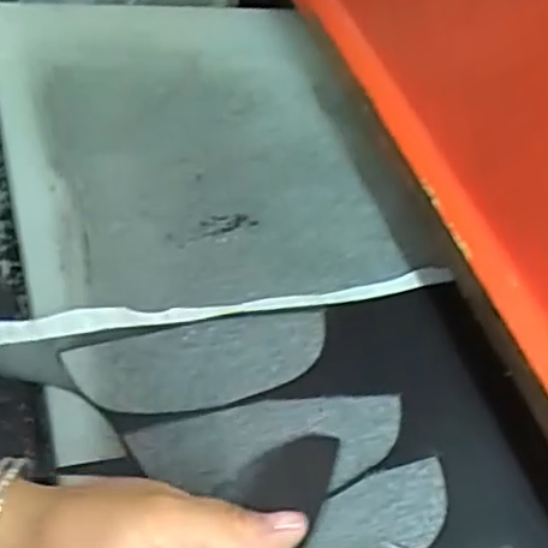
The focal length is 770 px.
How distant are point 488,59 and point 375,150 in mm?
172

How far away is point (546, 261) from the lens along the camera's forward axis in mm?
492

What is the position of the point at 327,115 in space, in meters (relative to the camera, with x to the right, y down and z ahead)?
(0.047, -0.141, 0.688)

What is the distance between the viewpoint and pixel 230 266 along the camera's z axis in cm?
55.4

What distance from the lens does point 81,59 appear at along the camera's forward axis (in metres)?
0.640

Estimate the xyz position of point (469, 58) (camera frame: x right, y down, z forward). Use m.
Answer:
(0.117, -0.130, 0.467)

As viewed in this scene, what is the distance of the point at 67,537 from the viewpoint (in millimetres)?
286

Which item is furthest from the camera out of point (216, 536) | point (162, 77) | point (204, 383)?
point (162, 77)

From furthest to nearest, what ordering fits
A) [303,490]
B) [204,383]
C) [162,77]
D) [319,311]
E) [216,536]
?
1. [162,77]
2. [319,311]
3. [204,383]
4. [303,490]
5. [216,536]

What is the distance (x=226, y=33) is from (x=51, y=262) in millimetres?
298

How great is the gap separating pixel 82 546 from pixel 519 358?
308mm

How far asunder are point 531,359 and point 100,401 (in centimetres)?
27.3

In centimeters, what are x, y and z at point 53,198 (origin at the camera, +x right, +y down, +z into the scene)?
(-15.7, -5.3, 54.3)

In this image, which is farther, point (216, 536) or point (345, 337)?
point (345, 337)

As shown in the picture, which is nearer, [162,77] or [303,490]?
[303,490]

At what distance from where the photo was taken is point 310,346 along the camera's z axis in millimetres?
533

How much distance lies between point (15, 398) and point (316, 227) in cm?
25.9

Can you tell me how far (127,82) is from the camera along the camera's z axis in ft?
2.124

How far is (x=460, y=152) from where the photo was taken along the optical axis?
20.51 inches

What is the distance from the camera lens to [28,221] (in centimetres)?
53.2

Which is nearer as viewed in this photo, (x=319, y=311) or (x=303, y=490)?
(x=303, y=490)

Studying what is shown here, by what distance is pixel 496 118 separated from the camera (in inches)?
19.73

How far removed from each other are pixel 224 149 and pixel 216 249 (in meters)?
0.104
